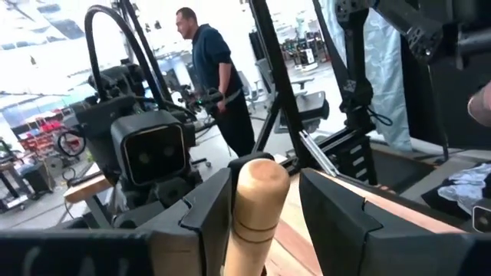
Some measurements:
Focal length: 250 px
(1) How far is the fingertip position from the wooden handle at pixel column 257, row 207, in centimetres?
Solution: 2.4 centimetres
